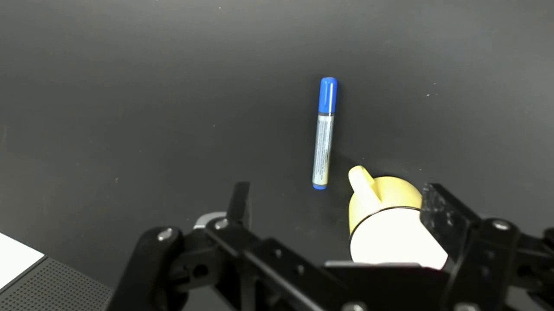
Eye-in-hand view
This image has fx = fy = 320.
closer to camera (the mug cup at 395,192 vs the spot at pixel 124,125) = mug cup at 395,192
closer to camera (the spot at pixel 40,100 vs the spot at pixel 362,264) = spot at pixel 362,264
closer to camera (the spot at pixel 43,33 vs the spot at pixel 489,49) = spot at pixel 489,49
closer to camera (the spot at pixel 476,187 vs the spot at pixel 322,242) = spot at pixel 476,187
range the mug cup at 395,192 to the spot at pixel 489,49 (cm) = 16.8
